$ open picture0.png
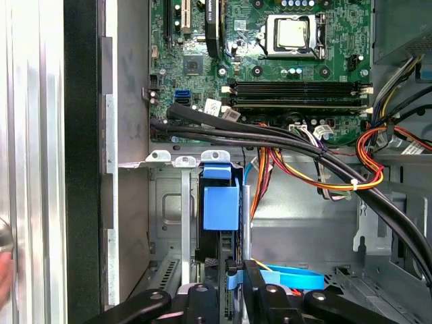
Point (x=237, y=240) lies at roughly 17 cm from the camera.
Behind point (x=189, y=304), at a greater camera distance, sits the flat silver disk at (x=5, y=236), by 22 cm.
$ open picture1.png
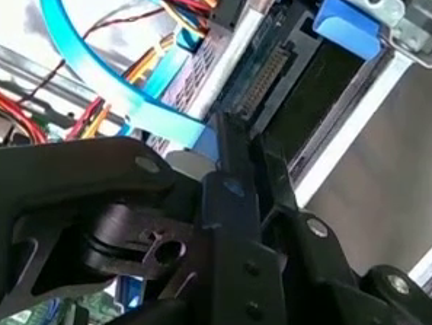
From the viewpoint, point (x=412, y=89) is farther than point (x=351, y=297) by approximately 16 cm.
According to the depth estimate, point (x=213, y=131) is 15 cm from the camera.
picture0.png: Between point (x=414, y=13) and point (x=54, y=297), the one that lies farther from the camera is point (x=54, y=297).
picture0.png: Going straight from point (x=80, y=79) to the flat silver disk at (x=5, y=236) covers 29 cm.
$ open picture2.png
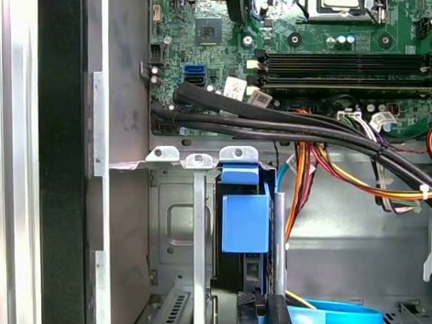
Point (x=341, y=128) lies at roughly 24 cm from the camera.
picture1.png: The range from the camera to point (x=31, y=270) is 10 cm.
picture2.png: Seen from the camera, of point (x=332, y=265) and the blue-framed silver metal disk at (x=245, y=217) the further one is point (x=332, y=265).
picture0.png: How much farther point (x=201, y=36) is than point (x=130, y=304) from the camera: 20 cm.
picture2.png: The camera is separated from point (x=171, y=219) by 32 cm.
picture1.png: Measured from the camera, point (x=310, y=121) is 16 cm away.
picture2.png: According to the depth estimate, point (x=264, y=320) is 14 cm from the camera.
